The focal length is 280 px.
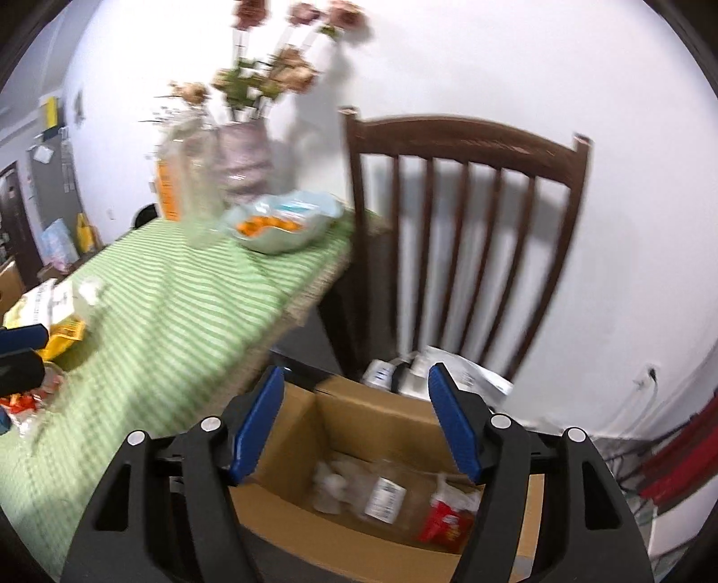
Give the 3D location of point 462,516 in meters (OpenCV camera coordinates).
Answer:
(0.165, 0.344, 0.308)

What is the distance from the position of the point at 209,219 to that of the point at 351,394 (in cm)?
43.2

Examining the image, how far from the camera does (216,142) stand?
0.439m

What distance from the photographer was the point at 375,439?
372 mm

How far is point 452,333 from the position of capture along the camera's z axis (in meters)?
0.522

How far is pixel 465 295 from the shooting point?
0.472 metres

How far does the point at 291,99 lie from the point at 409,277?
1.600 ft

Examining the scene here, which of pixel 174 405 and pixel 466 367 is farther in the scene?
pixel 466 367

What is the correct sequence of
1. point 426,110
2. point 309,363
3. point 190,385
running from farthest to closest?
point 309,363
point 426,110
point 190,385

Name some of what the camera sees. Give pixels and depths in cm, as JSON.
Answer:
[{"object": "cardboard box", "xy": [382, 453], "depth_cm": 38.6}]

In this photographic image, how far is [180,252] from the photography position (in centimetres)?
49.7

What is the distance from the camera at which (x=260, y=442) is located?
7.9 centimetres

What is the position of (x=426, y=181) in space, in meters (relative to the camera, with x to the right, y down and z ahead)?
(0.108, -0.181, 0.396)

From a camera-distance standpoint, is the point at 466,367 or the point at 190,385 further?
the point at 466,367

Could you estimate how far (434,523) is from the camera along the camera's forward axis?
0.960 ft

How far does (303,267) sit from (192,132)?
0.346m

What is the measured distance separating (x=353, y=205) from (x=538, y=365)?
2.075 feet

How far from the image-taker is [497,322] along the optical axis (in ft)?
1.480
